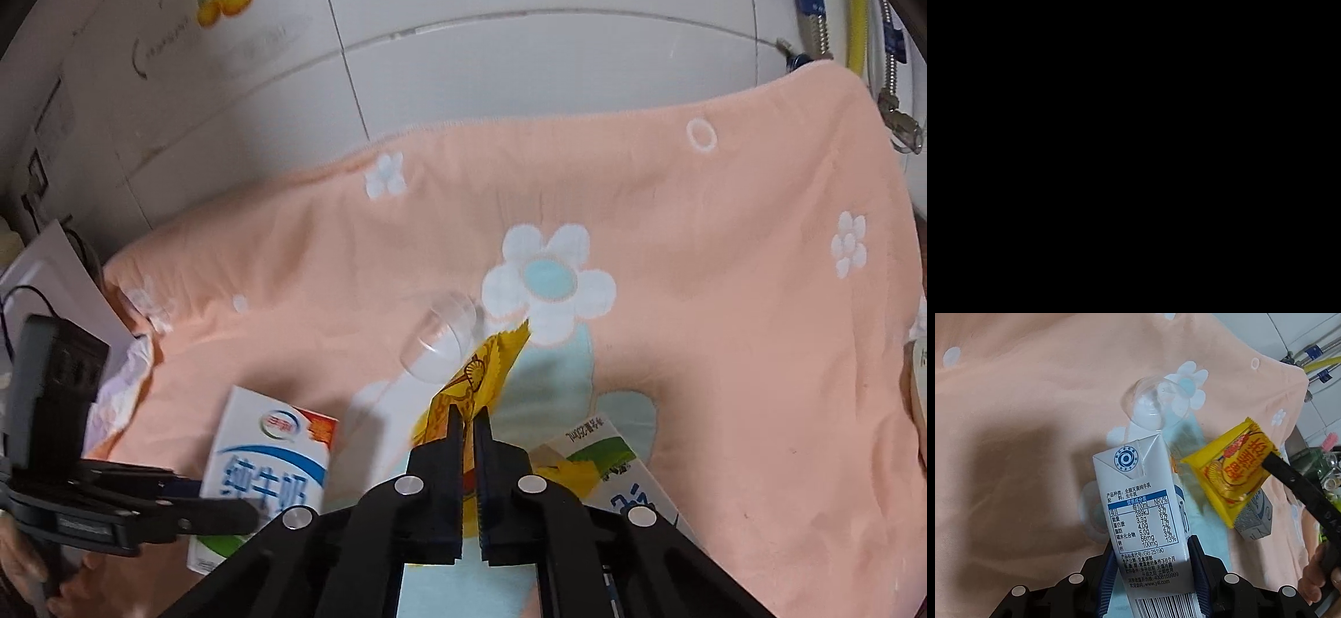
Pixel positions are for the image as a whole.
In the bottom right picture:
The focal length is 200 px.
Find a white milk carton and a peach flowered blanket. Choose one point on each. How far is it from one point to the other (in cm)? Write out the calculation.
White milk carton: at (1144, 530), depth ~ 9.5 cm
Peach flowered blanket: at (1023, 378), depth ~ 13.3 cm
Gap in the image plane ~ 16.8 cm
Depth gap = 13.3 - 9.5 = 3.8 cm
Straight-line distance = sqrt(gap in the image plane**2 + depth gap**2) = sqrt(16.8**2 + 3.8**2) = 17.2 cm
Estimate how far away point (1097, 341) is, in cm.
14.8
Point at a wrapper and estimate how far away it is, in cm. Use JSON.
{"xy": [1232, 472], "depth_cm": 18.7}
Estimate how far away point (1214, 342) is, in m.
0.21
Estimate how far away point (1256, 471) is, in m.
0.18
